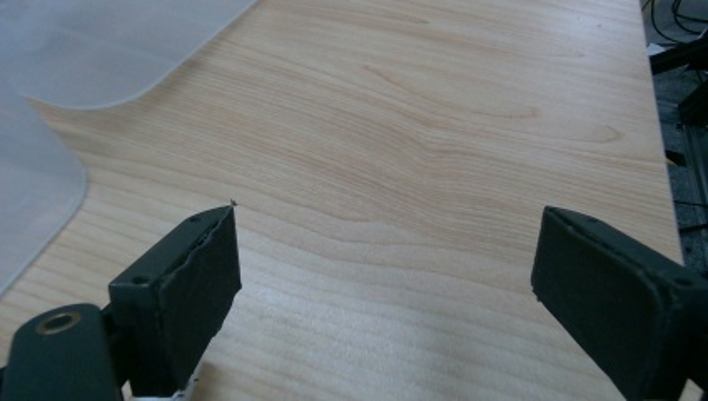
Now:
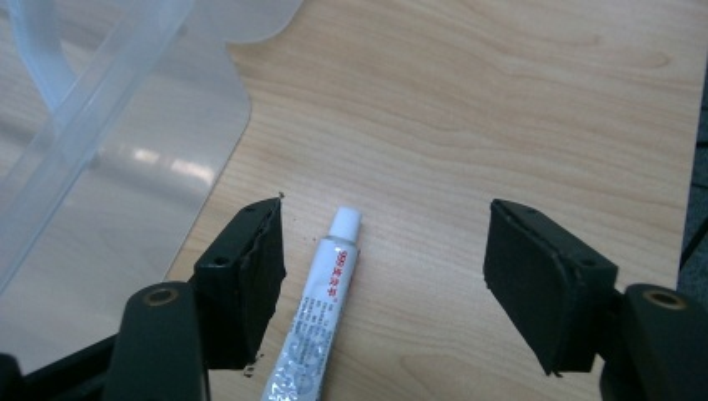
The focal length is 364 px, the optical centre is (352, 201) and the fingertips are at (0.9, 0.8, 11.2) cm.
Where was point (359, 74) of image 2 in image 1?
[243, 150]
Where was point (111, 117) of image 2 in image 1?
out of view
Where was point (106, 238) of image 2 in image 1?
out of view
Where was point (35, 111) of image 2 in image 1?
out of view
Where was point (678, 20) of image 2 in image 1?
[619, 94]
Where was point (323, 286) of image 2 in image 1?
out of view
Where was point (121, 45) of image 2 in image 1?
out of view
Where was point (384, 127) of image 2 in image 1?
[268, 217]
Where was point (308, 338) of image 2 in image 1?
out of view
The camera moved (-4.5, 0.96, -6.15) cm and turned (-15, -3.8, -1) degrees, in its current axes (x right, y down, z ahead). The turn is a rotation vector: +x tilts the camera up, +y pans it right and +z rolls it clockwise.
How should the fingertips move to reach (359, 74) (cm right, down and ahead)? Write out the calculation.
Match in image 1: (243, 150)
Lens distortion: small
Without the rotation = (243, 150) rotated by (15, 3.8, 1) degrees = (264, 47)
Shift in x = 264 - 359 = -95 px
Pixels from centre = 264 - 352 = -88 px
Depth = (focal length * move right - pixels from centre * move ahead) / shift = (364 * (-4.5) - (-88) * (-6.15)) / (-95) = (-1638 - 541.2) / (-95) = -2179.2 / (-95) = 22.9 cm
Right of the camera = (x - centre x) * depth / focal length = (359 - 352) * 22.9 / 364 = 0.4 cm
Down from the camera = (y - centre y) * depth / focal length = (74 - 201) * 22.9 / 364 = -8.0 cm
Offset = (right, down, depth) - fingertips = (0.4, -8.0, 22.9) - (0.9, 0.8, 11.2) = (-0.5, -8.8, 11.7) cm
Would the fingertips close on that exact spot? no
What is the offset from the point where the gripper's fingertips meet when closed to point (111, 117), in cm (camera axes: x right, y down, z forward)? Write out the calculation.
Match in image 1: out of view, so can't triangulate
Depth ~ 11.8 cm
Right of the camera = (x - centre x) * depth / focal length = (111 - 352) * 11.8 / 364 = -7.8 cm
Down from the camera = (y - centre y) * depth / focal length = (117 - 201) * 11.8 / 364 = -2.7 cm
Offset = (right, down, depth) - fingertips = (-7.8, -2.7, 11.8) - (0.9, 0.8, 11.2) = (-8.7, -3.5, 0.6) cm
Would the fingertips close on that exact spot? no
